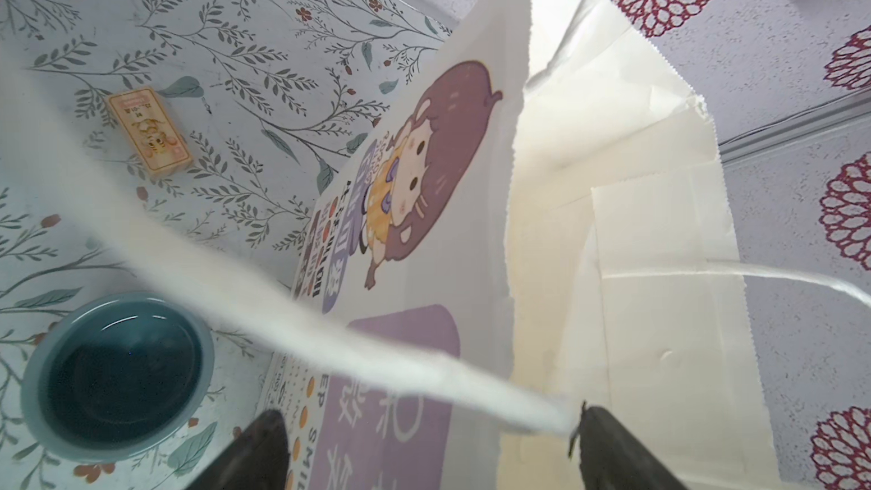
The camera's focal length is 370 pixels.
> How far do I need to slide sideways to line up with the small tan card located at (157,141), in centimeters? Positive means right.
-20
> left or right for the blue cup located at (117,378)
left
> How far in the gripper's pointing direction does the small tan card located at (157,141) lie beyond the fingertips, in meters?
0.21
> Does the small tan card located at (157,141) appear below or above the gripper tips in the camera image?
above
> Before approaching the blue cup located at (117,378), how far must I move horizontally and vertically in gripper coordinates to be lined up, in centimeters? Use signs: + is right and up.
-20, -10
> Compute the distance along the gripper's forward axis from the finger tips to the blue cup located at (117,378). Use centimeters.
11
